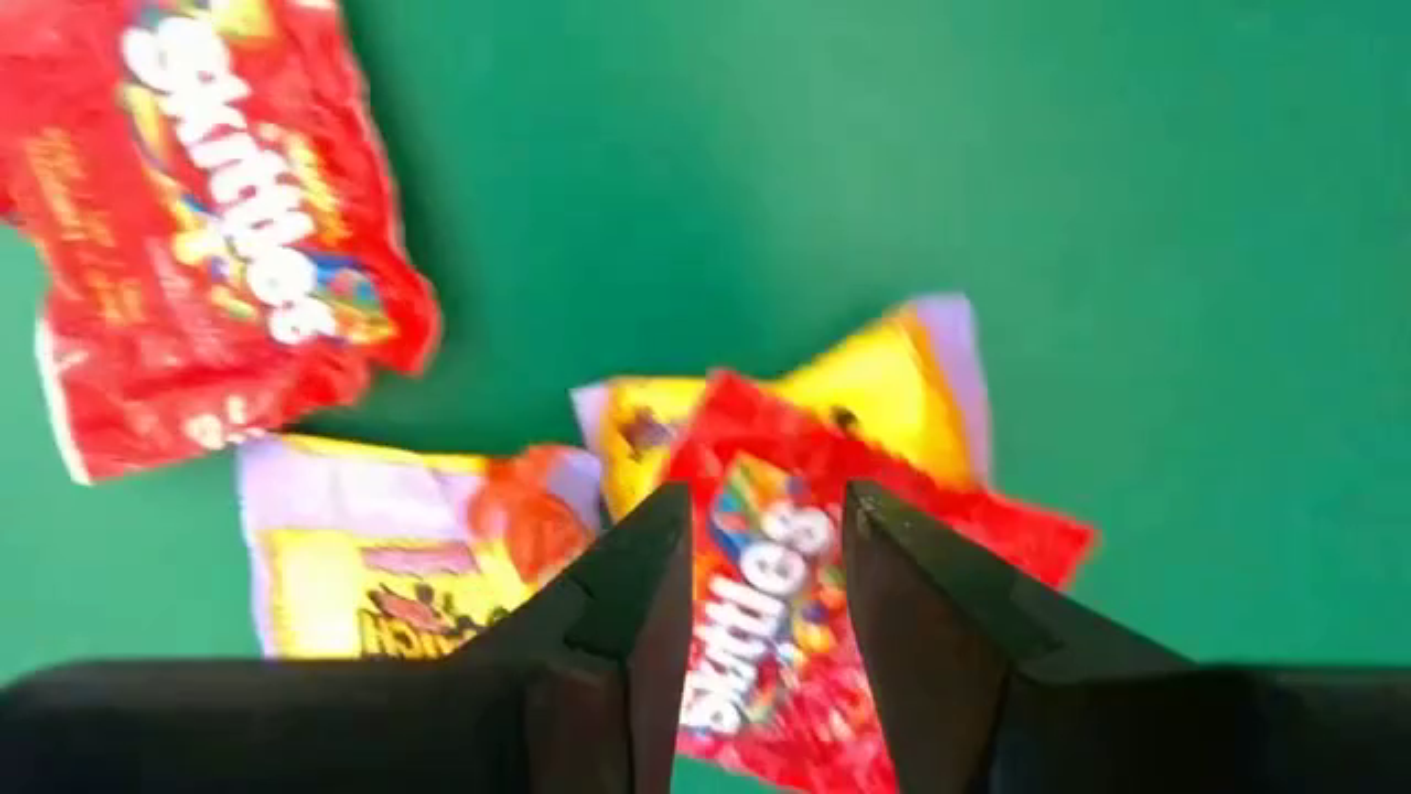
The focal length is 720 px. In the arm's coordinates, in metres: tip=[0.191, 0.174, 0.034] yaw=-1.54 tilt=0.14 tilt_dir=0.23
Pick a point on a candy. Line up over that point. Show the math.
Candy: pixel (785, 561)
Where the gripper would land: (769, 488)
Offset right in the image ≈ 0.004 m
Offset up in the image ≈ -0.012 m
Image right, in the arm's axes = (cos(yaw), sin(yaw)) = (cos(-1.54), sin(-1.54)) = (0.031, -1.000)
Image up, in the arm's axes = (-sin(yaw), cos(yaw)) = (1.000, 0.031)
Move = offset right × image right + offset up × image up = 0.004 × (0.031, -1.000) + (-0.012) × (1.000, 0.031) = (-0.012, -0.004) m
Goal = tip + move = (0.191, 0.174) + (-0.012, -0.004) = (0.179, 0.170) m
Length of the move = √((-0.012)² + (-0.004)²) = 0.013 m
Lined up to begin with (within 0.02 m)? 0.013 < 0.02, so yes
